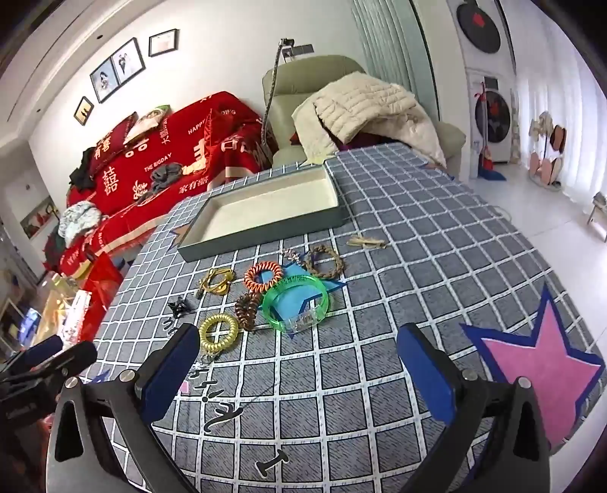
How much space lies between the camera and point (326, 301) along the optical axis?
0.228m

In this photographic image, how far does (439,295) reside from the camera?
203 millimetres

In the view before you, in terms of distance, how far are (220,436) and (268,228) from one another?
0.258 metres

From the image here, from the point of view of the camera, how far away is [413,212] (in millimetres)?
297

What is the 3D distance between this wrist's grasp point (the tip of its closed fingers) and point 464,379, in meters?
0.092

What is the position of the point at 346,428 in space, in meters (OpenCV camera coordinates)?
(0.039, 0.132, 0.144)

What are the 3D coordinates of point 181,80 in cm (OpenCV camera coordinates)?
(-73.9, -113.9, 102.2)

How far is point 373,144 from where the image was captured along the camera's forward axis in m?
0.544

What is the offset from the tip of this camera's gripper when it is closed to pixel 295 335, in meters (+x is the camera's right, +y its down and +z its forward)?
(-0.003, 0.037, 0.088)

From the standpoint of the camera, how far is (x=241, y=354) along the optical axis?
0.214 meters

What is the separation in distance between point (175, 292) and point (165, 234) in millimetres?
193

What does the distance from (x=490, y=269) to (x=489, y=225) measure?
87 mm

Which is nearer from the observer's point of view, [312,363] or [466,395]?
[466,395]

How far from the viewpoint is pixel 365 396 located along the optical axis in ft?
0.524

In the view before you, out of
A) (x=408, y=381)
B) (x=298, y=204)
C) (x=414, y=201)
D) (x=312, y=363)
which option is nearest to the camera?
(x=408, y=381)

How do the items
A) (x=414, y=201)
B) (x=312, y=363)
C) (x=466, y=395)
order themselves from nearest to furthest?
(x=466, y=395)
(x=312, y=363)
(x=414, y=201)

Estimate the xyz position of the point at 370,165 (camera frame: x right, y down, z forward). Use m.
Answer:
(0.145, -0.184, 0.419)

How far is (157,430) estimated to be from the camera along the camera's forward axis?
160 millimetres

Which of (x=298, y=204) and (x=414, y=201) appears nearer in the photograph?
(x=414, y=201)

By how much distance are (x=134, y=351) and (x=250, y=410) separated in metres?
0.191

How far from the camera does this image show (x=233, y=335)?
0.749 ft

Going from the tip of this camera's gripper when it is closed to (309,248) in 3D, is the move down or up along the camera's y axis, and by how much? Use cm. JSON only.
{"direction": "up", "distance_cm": 5.0}

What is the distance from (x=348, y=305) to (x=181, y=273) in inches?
9.86

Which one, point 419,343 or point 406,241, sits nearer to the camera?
point 419,343

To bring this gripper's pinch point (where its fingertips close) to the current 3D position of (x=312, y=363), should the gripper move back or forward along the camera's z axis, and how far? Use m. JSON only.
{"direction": "forward", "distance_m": 0.064}

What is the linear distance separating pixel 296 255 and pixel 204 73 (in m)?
1.468

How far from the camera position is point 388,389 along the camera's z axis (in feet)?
0.520
